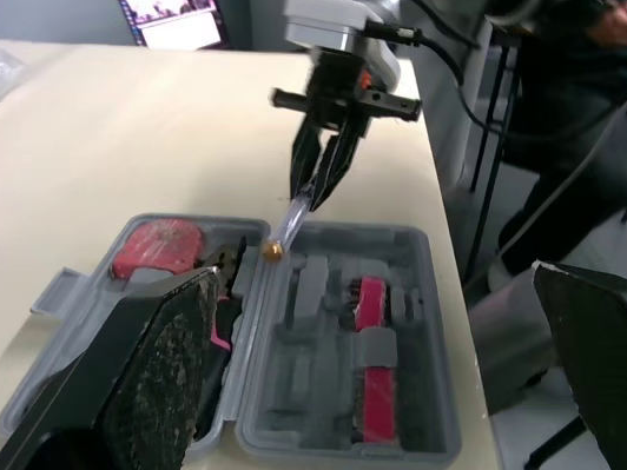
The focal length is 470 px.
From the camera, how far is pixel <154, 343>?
7.0 cm
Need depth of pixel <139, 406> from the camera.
6.4 cm
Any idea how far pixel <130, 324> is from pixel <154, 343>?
0.5 cm
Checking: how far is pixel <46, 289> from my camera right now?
32.1 cm
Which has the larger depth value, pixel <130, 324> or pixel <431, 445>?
pixel <431, 445>
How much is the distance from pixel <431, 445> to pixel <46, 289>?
26.7 cm
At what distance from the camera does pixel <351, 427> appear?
25.3 cm
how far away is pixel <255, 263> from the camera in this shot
34.1 cm
